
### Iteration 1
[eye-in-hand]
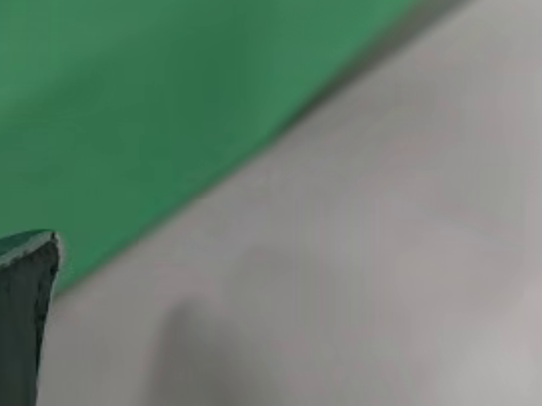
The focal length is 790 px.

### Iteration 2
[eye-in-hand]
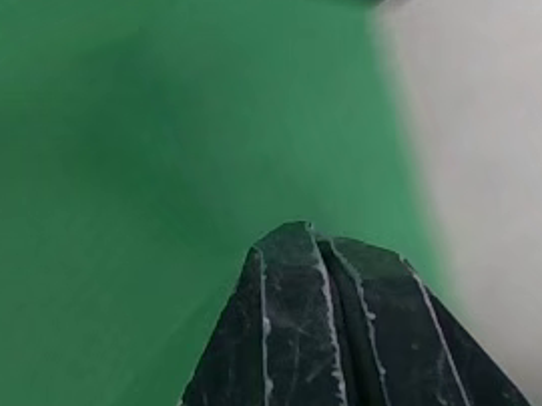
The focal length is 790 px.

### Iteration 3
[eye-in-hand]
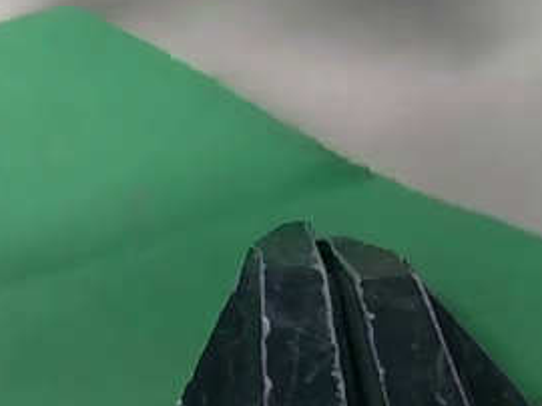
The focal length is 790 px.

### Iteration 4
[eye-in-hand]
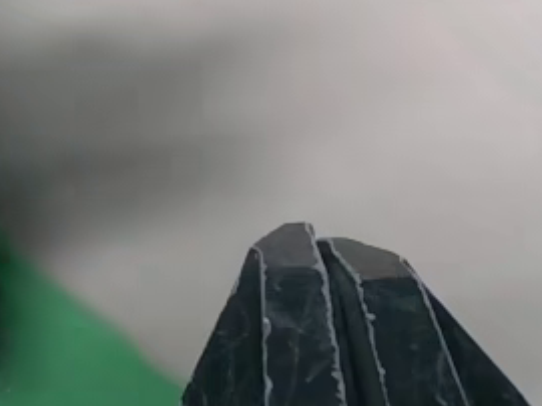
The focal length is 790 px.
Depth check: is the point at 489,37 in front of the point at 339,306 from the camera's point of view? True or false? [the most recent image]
false
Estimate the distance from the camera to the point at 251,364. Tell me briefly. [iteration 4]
Around 0.068 m.
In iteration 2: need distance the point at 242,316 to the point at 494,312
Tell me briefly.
It comes to 0.047 m.
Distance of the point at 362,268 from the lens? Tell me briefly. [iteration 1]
Looks like 0.136 m.
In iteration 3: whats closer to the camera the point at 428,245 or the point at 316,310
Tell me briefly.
The point at 316,310 is closest.
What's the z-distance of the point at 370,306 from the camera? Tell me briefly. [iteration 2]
Looks like 0.074 m.
